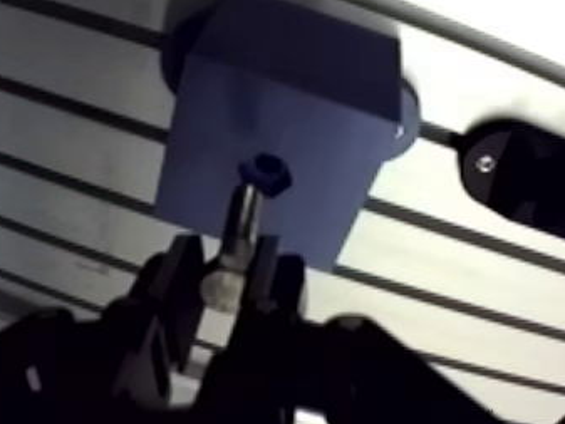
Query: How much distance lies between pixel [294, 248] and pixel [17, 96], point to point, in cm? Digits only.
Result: 17.3
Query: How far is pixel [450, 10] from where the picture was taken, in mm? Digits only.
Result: 249
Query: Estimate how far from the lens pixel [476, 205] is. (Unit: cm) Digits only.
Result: 30.9
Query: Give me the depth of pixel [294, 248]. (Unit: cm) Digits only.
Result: 24.8
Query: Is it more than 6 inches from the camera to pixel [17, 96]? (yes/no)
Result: Yes.
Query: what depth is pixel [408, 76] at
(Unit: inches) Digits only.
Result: 10.7
